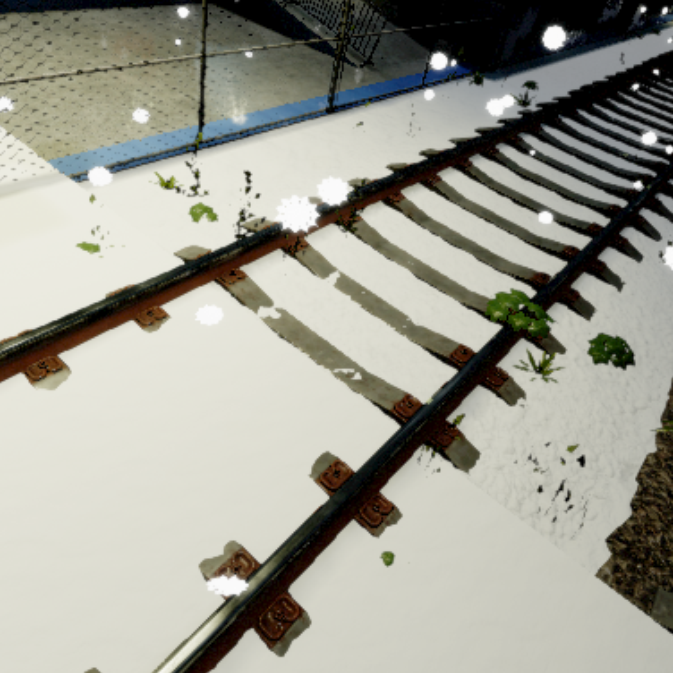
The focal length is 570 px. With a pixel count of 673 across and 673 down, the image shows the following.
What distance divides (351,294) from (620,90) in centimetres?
993

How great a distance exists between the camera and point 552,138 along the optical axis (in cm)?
837

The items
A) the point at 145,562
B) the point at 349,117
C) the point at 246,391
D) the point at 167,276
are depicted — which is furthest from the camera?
the point at 349,117

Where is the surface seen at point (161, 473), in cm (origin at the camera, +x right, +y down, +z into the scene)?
(-97, 74, 338)

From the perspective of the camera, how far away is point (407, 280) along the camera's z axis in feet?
17.0

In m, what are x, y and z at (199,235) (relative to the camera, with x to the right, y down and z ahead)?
(-1.24, -0.94, 5.20)

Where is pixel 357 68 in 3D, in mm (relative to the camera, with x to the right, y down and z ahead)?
(370, -4760, 9635)

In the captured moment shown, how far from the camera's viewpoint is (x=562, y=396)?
174 inches

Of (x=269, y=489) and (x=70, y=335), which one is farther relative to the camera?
(x=70, y=335)

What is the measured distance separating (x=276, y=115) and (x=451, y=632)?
21.4ft

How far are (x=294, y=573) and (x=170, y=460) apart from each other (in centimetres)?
95

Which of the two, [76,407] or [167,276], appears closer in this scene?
[76,407]

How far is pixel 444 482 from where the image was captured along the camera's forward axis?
143 inches

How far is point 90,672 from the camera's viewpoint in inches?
105

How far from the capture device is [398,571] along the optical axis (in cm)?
319

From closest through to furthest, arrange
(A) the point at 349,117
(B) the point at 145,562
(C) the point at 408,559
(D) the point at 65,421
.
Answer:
(B) the point at 145,562
(C) the point at 408,559
(D) the point at 65,421
(A) the point at 349,117

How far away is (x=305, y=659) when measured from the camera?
2.84 meters

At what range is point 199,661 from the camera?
271 centimetres

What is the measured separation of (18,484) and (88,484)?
0.34m

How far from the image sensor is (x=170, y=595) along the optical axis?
292 centimetres

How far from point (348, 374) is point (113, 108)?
4943 mm

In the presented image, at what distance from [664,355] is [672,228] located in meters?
2.68

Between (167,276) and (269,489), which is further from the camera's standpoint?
(167,276)
